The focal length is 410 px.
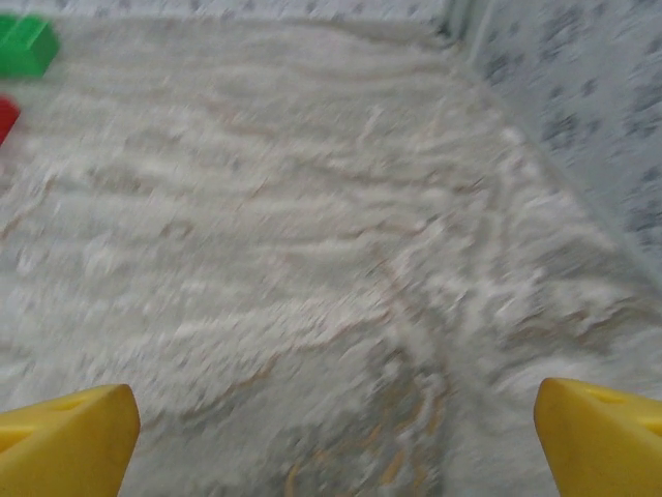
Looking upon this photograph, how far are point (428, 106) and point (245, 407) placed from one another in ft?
0.817

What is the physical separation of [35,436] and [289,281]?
121 millimetres

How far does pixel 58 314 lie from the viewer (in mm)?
162

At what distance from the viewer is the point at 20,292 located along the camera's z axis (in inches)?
6.55

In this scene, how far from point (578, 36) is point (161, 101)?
33.3cm

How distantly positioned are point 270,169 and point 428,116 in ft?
0.426

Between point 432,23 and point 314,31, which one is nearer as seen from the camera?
point 314,31

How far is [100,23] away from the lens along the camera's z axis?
13.29 inches

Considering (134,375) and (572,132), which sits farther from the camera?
(572,132)

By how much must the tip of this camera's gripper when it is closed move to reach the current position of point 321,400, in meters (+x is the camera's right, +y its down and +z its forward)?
(-0.005, 0.021, 0.057)

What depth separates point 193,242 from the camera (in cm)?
19.3

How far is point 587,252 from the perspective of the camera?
8.53 inches

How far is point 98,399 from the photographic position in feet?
0.270

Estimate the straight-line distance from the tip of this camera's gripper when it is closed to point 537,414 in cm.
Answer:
4.8

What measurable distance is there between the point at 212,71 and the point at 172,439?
0.856 feet

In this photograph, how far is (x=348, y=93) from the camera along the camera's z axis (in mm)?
301

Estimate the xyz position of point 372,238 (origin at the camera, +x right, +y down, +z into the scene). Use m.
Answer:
(0.021, -0.005, 0.207)

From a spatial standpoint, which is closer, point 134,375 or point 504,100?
point 134,375

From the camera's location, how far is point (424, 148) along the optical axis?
0.264m

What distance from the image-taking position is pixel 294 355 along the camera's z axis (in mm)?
161

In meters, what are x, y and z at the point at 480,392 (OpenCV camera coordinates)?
(0.058, 0.057, 0.159)

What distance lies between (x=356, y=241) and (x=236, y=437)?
10.5 centimetres

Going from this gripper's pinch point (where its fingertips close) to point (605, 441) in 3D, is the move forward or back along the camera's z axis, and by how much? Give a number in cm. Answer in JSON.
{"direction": "back", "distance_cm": 2.1}

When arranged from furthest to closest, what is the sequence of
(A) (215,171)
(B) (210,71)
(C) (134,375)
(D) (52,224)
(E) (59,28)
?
(E) (59,28) → (B) (210,71) → (A) (215,171) → (D) (52,224) → (C) (134,375)

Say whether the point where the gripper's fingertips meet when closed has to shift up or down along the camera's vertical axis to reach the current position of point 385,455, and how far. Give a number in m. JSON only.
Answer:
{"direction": "down", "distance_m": 0.036}

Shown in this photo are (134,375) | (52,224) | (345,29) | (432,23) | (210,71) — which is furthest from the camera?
(432,23)

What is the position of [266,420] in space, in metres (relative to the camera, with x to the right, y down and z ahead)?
(-0.024, 0.061, 0.144)
